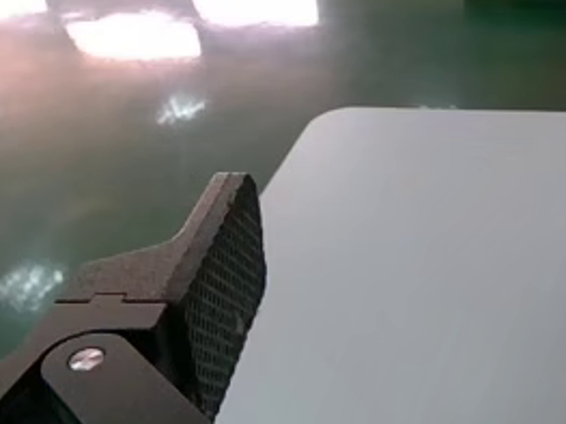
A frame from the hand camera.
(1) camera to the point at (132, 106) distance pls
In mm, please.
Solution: Around 2385 mm.
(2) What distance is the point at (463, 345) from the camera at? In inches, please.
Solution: I'd estimate 28.6 in.
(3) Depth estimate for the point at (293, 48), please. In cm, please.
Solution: Roughly 252.6 cm from the viewpoint.
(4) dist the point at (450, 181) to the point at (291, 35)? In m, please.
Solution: They're about 1.761 m apart.
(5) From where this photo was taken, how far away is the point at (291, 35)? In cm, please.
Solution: Roughly 258.6 cm from the viewpoint.
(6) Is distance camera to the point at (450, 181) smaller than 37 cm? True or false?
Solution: false
